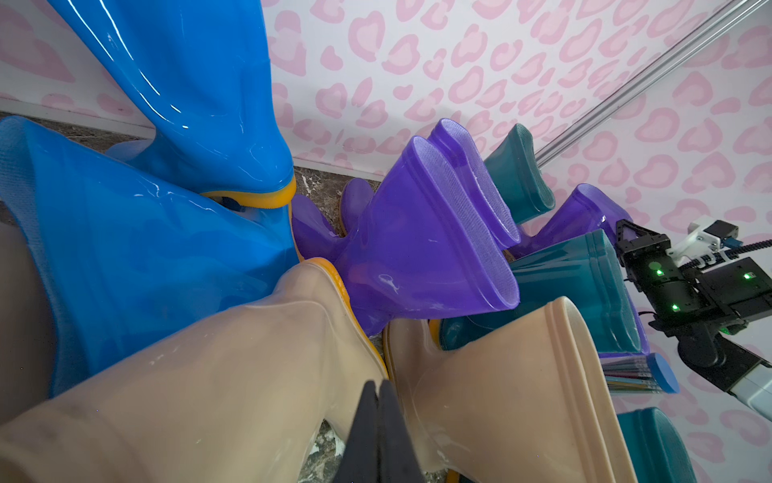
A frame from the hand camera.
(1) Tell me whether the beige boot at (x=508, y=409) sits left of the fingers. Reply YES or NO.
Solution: NO
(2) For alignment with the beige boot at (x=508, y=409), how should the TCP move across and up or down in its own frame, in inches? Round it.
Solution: The gripper should go 5in right and 6in down.
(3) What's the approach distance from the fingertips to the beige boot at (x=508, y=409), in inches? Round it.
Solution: 4in in the pointing direction.
